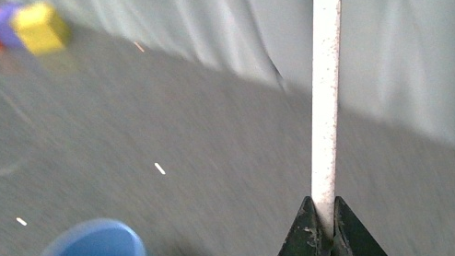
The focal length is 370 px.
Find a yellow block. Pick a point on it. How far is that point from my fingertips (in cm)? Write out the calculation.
Where the fingertips would meet: pixel (311, 208), depth ≈ 10.0 cm
Yellow block: pixel (38, 24), depth ≈ 72.9 cm
Ahead = object depth - fingertip depth = 72.9 - 10.0 = 62.9 cm
Right of the fingertips ≈ -50.0 cm
Down from the fingertips ≈ -22.7 cm
Total distance = √(ahead² + right² + down²) = √(62.9² + (-50.0)² + (-22.7)²) = 83.5 cm
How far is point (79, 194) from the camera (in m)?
0.496
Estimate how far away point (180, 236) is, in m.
0.418
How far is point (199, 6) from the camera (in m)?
0.522
